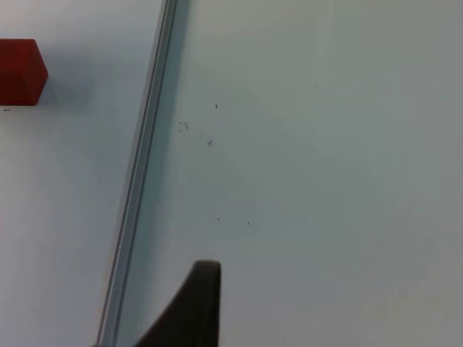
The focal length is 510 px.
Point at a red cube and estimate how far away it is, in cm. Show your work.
Pixel: (11, 72)
Opposite edges: (11, 38), (11, 105)
Size in the image = 105 - 38 = 67 px
Physical size ~ 6.8 cm
Distance from the camera = focal length * physical size / size in the image = 510 * 6.8 / 67 = 51.8 cm
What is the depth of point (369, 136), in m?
0.51
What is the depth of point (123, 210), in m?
0.45
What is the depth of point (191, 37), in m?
0.62
